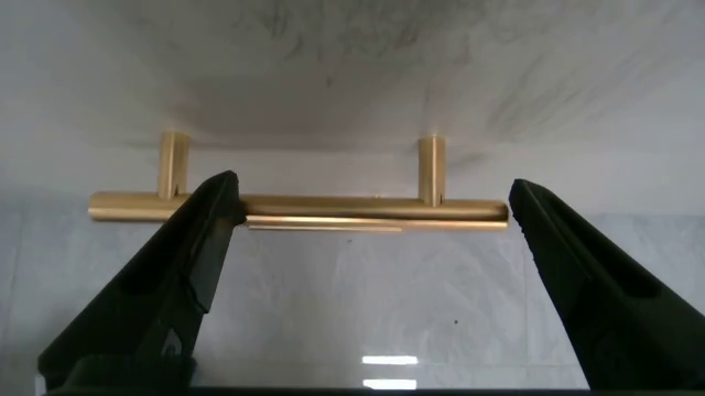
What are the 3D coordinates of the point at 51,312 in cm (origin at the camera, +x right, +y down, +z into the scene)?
(-40.2, 15.5, 47.8)

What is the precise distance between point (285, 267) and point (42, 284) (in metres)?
0.335

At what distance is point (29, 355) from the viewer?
0.476m

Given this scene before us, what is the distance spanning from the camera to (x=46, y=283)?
19.00 inches

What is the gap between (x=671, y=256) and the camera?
0.486 meters

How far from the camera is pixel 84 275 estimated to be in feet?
1.584

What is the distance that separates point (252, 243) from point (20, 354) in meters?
0.344

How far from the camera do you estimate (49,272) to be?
48.5cm

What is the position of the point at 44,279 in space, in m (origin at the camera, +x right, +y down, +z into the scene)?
(-0.416, 0.112, 0.483)

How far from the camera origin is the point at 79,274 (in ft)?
1.585

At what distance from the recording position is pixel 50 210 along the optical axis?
49.1 centimetres

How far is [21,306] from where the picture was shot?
0.480 m

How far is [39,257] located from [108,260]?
0.097 meters

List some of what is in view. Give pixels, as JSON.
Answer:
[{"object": "brass drawer handle", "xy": [329, 206]}]

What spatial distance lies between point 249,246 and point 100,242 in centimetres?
20.8
